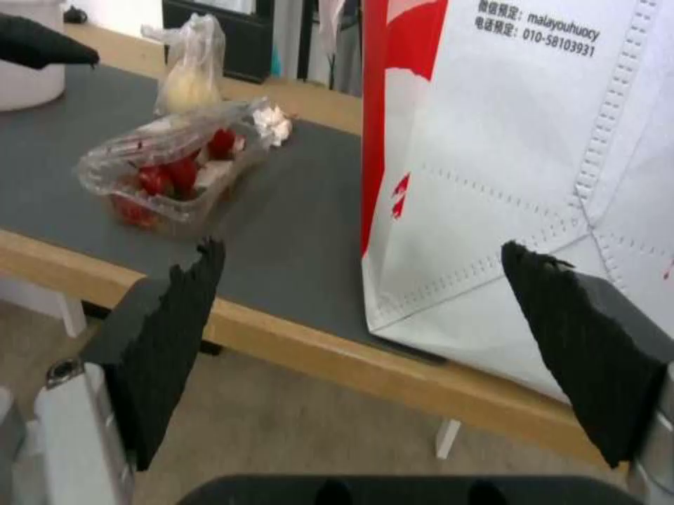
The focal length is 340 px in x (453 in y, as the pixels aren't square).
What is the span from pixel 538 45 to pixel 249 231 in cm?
24.2

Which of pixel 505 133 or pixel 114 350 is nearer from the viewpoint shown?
pixel 114 350

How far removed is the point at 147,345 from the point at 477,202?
177mm

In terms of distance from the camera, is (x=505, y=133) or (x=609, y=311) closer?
(x=609, y=311)

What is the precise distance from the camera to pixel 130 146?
29.1 centimetres

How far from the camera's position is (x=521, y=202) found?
0.192m

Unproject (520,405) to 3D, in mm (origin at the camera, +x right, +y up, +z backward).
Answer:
(126, -78, -234)

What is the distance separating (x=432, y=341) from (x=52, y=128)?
0.442 m

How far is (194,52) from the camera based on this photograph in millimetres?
449

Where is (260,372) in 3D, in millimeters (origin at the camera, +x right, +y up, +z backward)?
(-268, -311, -1212)

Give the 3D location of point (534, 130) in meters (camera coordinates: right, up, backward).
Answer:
(0.105, 0.049, -0.180)

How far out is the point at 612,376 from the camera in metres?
0.079

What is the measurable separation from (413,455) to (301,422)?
0.371m

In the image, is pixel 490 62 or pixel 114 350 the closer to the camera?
pixel 114 350

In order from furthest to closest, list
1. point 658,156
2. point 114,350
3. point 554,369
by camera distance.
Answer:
point 658,156, point 554,369, point 114,350

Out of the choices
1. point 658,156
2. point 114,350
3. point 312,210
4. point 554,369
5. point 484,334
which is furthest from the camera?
point 312,210

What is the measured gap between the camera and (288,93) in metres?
0.720

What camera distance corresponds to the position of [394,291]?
0.234 m

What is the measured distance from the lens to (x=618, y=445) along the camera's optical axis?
3.08 inches

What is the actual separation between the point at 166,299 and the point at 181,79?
1.457ft

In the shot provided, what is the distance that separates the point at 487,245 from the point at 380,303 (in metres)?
0.075

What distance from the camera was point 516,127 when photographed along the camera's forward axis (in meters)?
0.183

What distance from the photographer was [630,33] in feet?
0.528
